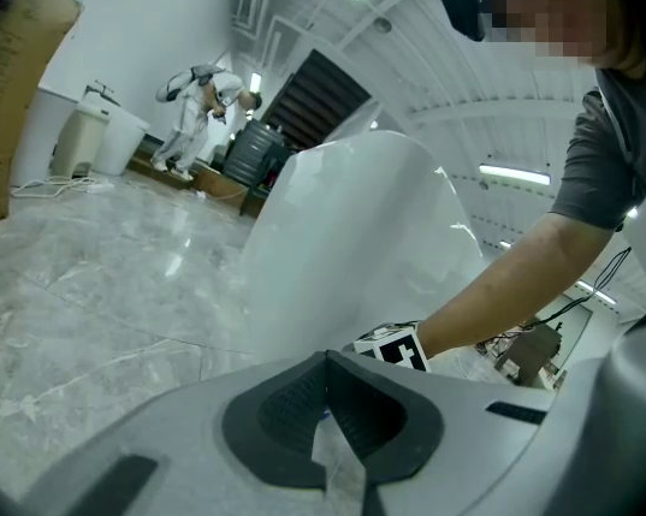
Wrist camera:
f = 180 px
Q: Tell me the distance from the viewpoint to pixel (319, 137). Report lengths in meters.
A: Its depth is about 3.570 m.
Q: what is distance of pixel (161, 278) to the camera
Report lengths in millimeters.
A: Looks like 421 mm.
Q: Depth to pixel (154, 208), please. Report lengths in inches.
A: I'd estimate 30.3 in.
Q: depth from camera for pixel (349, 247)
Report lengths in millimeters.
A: It's about 318 mm away.
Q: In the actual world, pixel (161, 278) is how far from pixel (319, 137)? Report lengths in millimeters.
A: Just about 4162 mm.
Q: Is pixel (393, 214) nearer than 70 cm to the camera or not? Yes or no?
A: yes
